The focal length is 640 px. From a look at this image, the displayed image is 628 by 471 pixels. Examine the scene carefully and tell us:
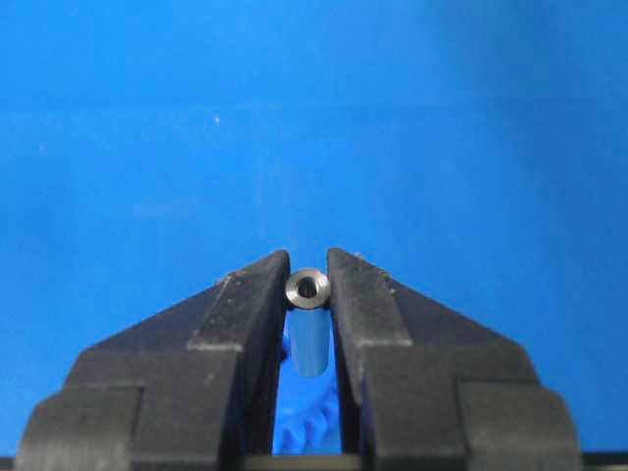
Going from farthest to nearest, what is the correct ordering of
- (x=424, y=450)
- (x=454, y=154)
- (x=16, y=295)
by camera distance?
(x=454, y=154) > (x=16, y=295) > (x=424, y=450)

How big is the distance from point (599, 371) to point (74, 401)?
10.61 inches

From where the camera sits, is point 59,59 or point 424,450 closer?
point 424,450

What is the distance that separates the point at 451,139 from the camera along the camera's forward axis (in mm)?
356

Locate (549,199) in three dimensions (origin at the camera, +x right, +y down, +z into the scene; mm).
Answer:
(128, -24, 339)

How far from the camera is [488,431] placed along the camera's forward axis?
7.1 cm

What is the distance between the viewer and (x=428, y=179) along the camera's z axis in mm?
339

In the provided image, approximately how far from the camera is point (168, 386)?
0.254 feet

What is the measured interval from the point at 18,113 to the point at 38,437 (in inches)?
12.24

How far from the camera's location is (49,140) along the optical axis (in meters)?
0.332

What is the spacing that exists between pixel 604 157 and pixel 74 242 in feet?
0.940

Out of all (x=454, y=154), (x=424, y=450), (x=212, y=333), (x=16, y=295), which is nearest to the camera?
(x=424, y=450)

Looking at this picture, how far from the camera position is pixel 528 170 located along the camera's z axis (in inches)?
13.72

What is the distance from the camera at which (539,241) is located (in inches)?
12.76

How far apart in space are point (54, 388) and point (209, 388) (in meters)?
0.213

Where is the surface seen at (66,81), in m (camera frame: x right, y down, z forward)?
(-0.135, -0.090, 0.354)

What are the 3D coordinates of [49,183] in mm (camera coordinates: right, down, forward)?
(-130, -30, 317)

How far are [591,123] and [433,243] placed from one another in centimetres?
13.5

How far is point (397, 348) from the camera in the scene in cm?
8.7

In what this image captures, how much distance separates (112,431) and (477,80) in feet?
1.165

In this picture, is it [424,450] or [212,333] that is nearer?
[424,450]

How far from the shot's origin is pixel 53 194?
1.031 ft

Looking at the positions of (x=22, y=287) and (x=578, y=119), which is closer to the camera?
(x=22, y=287)
